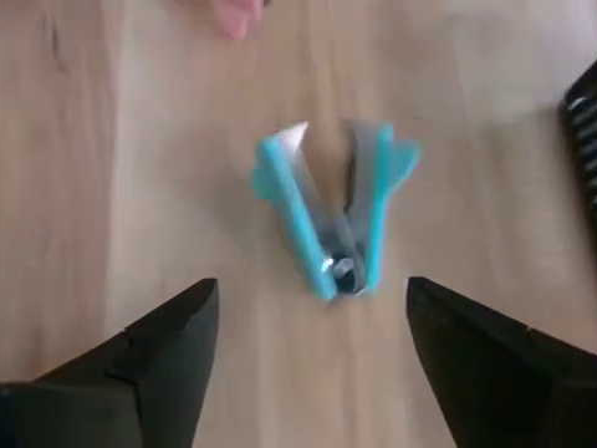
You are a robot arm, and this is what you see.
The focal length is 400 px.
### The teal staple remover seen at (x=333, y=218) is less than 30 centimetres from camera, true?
yes

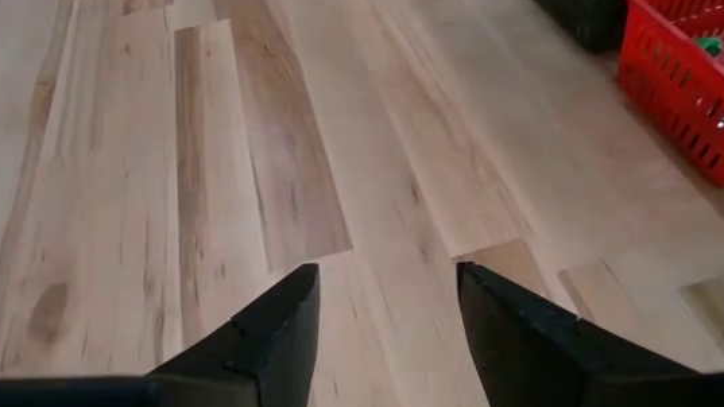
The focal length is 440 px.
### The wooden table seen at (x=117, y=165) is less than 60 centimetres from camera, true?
yes

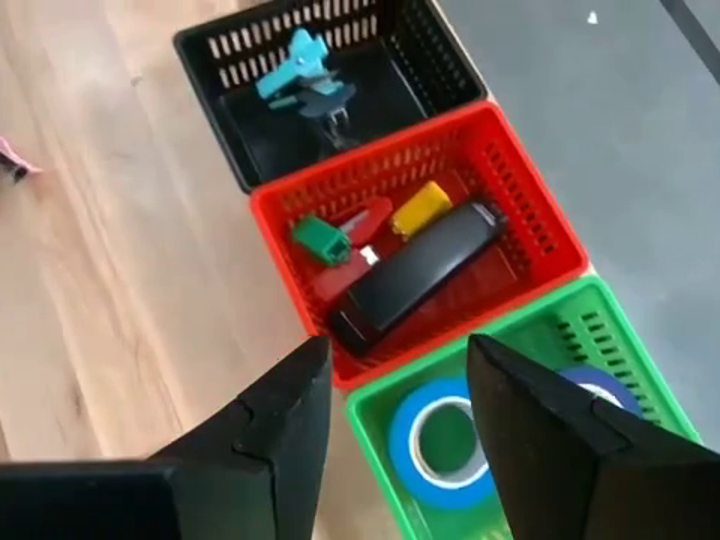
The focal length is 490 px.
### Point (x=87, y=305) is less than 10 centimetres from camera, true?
no

